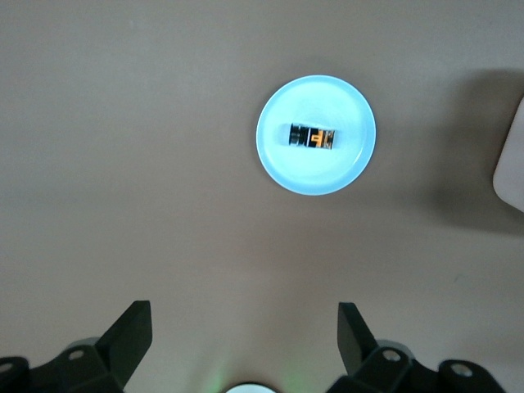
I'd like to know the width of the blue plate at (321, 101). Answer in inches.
I'd say 7.3 inches.
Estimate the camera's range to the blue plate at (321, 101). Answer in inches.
Somewhere near 19.3 inches.
